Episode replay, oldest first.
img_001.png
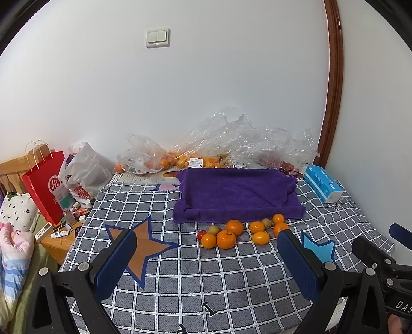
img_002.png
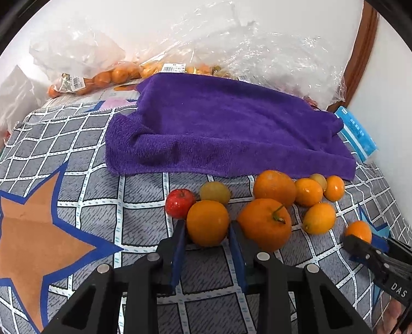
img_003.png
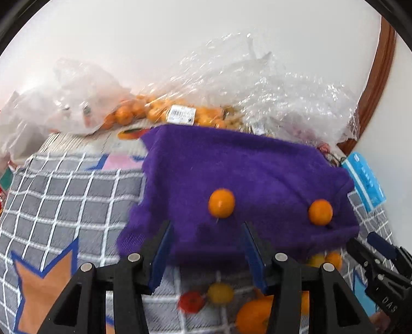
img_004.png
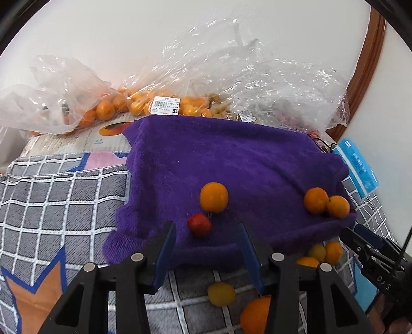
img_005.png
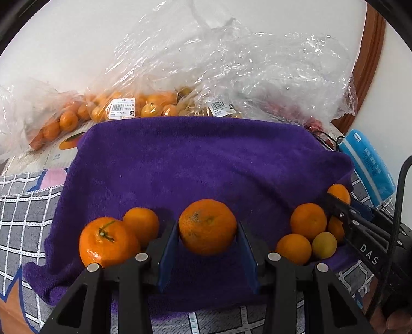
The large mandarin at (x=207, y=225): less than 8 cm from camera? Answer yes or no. No.
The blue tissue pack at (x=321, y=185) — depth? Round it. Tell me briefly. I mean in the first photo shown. The camera is 48 cm from the blue tissue pack at (x=321, y=185).
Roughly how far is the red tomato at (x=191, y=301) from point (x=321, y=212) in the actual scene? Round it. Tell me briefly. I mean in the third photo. Best guess: 21 cm.
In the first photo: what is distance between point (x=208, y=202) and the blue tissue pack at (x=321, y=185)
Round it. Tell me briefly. Roughly 40 cm.
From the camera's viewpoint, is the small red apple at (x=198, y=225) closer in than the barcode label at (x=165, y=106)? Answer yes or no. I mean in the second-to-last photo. Yes.
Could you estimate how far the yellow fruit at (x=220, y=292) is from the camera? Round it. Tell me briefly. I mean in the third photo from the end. 12 cm.
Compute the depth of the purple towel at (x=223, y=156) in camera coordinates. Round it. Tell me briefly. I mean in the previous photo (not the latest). 26 cm.
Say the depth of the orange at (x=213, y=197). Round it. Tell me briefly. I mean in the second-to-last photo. Roughly 17 cm.
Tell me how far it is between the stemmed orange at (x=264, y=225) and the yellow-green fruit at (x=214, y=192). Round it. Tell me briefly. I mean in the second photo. Approximately 5 cm.
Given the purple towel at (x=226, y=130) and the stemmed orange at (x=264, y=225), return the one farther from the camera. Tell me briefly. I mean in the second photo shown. the purple towel
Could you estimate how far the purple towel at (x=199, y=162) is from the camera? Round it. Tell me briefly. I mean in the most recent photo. 20 cm or so.
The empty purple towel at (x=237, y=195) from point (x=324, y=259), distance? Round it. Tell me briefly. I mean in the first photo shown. ~32 cm
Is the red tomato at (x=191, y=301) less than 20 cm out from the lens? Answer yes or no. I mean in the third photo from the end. Yes.
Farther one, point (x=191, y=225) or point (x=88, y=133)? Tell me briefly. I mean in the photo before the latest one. Point (x=88, y=133) is deeper.
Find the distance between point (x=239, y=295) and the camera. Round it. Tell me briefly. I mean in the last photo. Point (x=239, y=295) sits about 8 cm away.
